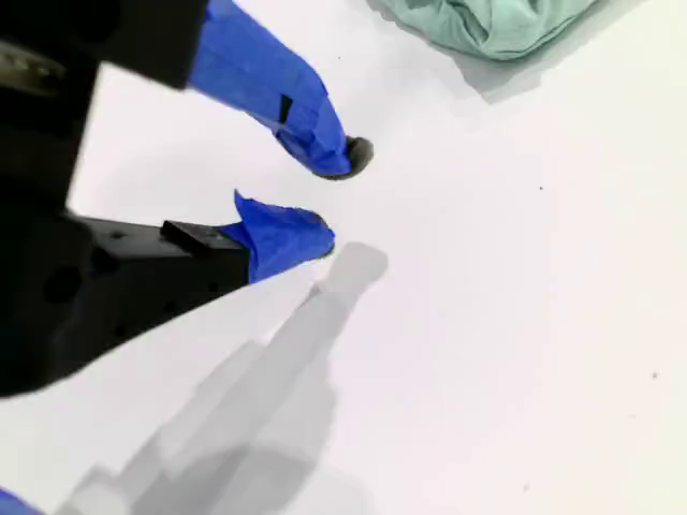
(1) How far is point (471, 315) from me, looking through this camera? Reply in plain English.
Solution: From where the picture was taken, point (471, 315) is about 9 centimetres away.
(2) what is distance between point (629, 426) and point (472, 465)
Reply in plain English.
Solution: The estimated distance from point (472, 465) to point (629, 426) is 3 centimetres.
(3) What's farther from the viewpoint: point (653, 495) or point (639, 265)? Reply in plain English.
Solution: In this photo, of point (653, 495) and point (639, 265), the more distant one is point (639, 265).
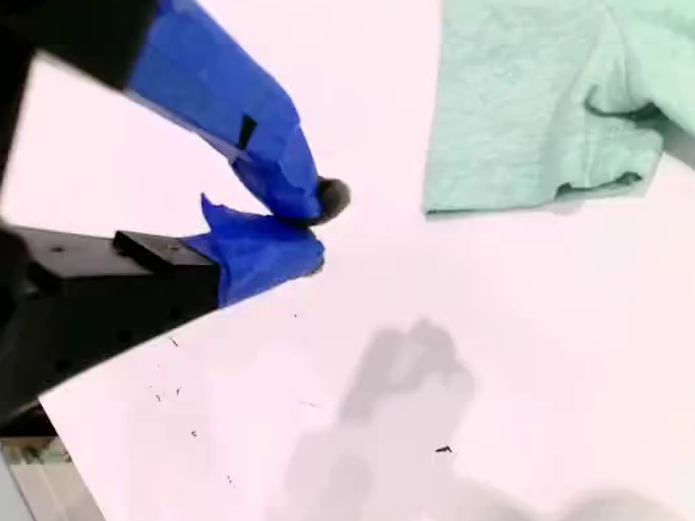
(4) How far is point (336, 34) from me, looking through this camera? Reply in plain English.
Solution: From where the picture was taken, point (336, 34) is about 21 centimetres away.
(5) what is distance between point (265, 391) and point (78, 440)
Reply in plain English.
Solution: The estimated distance from point (78, 440) to point (265, 391) is 13 centimetres.
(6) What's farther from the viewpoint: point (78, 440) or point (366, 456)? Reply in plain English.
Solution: In this photo, of point (78, 440) and point (366, 456), the more distant one is point (78, 440).
